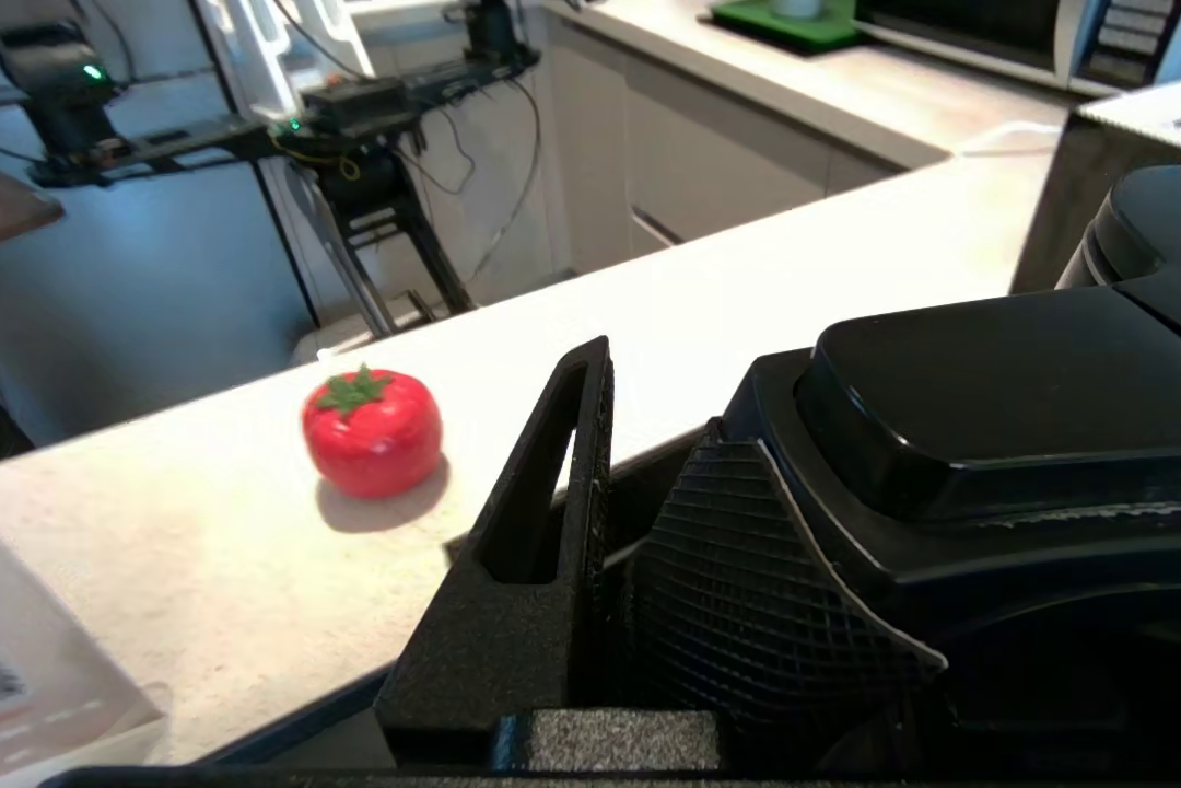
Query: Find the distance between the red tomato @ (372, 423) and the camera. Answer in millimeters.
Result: 400
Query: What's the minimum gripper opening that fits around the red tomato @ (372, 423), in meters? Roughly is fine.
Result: 0.07
